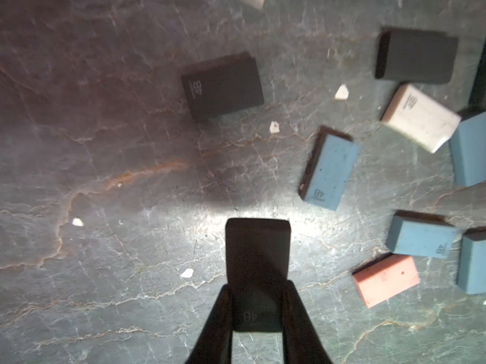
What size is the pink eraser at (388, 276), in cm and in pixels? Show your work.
True size ≈ 4.5 cm
Opposite edges: (359, 292), (414, 264)
Size in pixels = sqrt((414 - 359)^2 + (292 - 264)^2) = 62 px
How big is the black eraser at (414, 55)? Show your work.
True size ≈ 4.6 cm
Opposite edges: (378, 52), (454, 59)
Size in pixels = sqrt((454 - 378)^2 + (59 - 52)^2) = 76 px
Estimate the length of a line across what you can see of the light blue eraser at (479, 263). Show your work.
True size ≈ 4.8 cm
Opposite edges: (476, 293), (483, 231)
Size in pixels = sqrt((483 - 476)^2 + (293 - 231)^2) = 62 px
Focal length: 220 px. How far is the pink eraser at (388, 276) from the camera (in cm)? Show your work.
Depth = focal length * true size / size in pixels = 220 * 4.5 / 62 = 16.0 cm
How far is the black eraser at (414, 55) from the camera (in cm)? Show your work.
Depth = focal length * true size / size in pixels = 220 * 4.6 / 76 = 13.3 cm
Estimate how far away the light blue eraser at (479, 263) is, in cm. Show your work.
Depth = focal length * true size / size in pixels = 220 * 4.8 / 62 = 17.0 cm
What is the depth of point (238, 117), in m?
0.14
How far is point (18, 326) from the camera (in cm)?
15.4
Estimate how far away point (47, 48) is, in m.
0.12
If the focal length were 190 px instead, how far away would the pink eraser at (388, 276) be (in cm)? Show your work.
Depth = focal length * true size / size in pixels = 190 * 4.5 / 62 = 13.8 cm
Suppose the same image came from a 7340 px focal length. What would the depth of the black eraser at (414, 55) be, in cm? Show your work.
Depth = focal length * true size / size in pixels = 7340 * 4.6 / 76 = 444.3 cm
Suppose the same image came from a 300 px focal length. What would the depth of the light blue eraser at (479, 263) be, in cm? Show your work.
Depth = focal length * true size / size in pixels = 300 * 4.8 / 62 = 23.2 cm
